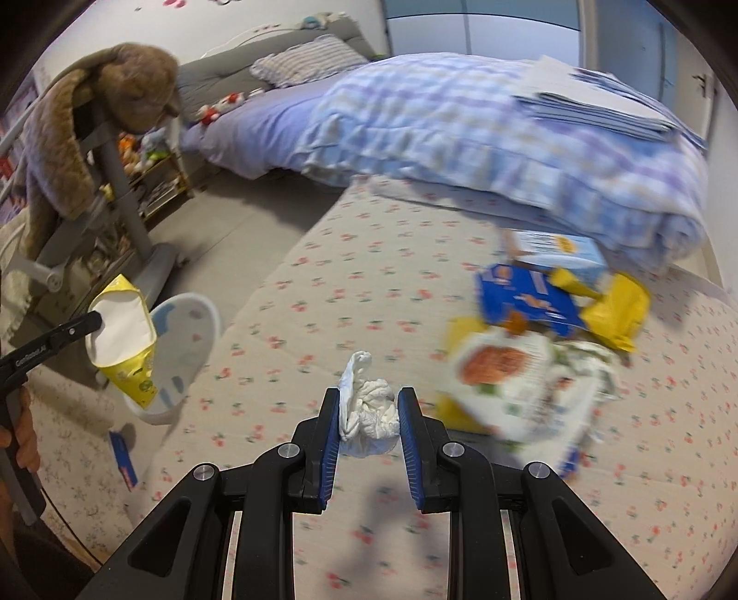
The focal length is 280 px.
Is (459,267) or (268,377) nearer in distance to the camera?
(268,377)

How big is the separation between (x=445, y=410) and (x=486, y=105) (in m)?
0.35

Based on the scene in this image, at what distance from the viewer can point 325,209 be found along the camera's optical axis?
3.046ft

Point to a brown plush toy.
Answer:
(137,88)

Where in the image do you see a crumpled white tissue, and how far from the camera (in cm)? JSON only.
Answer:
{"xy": [369, 411], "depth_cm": 11.4}

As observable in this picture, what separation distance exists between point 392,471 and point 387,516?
35mm

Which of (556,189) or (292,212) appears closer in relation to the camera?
(556,189)

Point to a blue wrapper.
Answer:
(122, 457)

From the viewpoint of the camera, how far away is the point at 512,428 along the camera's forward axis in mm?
134

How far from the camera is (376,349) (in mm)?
250

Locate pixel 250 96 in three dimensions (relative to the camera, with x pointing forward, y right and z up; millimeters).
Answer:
(1016, -624, 1185)

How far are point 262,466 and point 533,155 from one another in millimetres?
355

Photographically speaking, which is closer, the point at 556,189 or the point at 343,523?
the point at 343,523

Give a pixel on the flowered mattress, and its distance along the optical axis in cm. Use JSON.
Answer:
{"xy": [369, 277], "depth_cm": 29.6}

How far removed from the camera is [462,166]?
0.975 ft

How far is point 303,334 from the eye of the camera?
26.9 cm

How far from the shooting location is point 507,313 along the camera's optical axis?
20.6 centimetres

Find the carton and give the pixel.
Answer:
[122,337]

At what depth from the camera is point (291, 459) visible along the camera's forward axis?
0.233ft

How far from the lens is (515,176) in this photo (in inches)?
10.15

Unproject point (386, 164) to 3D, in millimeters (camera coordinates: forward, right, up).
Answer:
(390, 24, 248)

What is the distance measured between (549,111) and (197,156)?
73.74 inches
